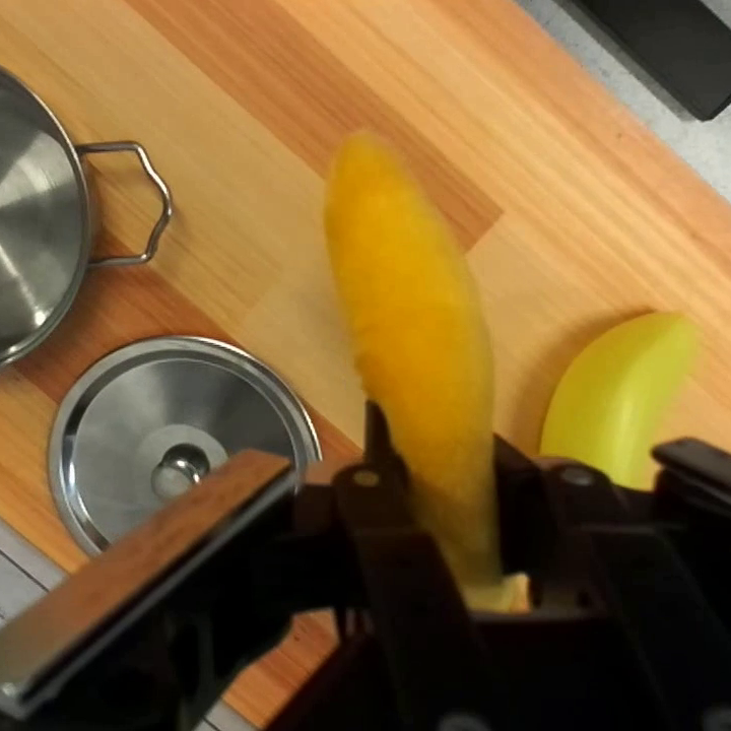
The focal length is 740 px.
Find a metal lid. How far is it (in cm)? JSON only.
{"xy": [178, 402], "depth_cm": 26.2}
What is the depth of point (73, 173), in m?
0.22
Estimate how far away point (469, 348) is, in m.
0.15
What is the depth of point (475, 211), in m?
0.24
